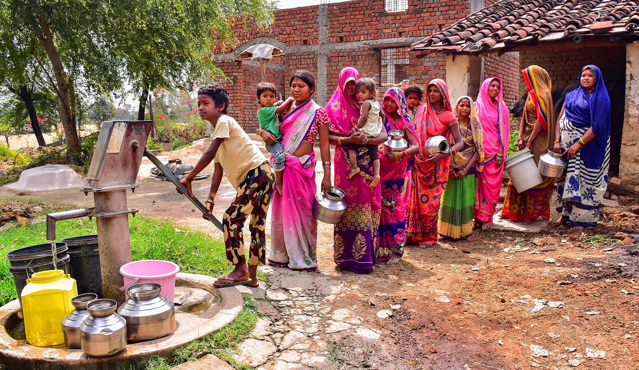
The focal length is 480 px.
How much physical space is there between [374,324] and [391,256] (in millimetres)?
1649

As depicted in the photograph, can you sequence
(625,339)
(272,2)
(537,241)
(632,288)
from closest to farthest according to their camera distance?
(625,339) → (632,288) → (537,241) → (272,2)

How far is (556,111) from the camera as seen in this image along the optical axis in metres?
8.96

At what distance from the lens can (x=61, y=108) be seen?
11717 millimetres

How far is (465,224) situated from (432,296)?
2.04m

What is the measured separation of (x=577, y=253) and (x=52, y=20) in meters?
10.2

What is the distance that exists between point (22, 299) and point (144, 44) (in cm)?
792

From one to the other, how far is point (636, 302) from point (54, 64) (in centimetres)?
1171

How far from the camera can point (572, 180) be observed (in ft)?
19.7

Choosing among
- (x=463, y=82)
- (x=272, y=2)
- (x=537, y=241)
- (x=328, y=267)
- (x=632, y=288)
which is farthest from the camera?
(x=272, y=2)

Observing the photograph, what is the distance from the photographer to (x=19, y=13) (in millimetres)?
9352

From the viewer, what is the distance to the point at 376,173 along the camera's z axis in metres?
4.72

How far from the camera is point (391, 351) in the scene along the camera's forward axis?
3.17 meters

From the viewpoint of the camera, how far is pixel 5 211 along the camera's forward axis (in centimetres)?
711

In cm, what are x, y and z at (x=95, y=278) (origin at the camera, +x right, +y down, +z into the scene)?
(-172, 72, 368)

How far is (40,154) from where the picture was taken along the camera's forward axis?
13083 mm

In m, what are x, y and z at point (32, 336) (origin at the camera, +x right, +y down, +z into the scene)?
(-1.69, 0.89, 2.84)

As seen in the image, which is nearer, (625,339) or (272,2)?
(625,339)

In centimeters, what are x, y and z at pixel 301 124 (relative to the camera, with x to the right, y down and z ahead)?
(-16, -56, 442)

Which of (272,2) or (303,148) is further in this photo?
(272,2)

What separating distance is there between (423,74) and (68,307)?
35.5ft

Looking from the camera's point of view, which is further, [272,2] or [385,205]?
[272,2]

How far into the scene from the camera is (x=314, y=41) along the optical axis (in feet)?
44.8
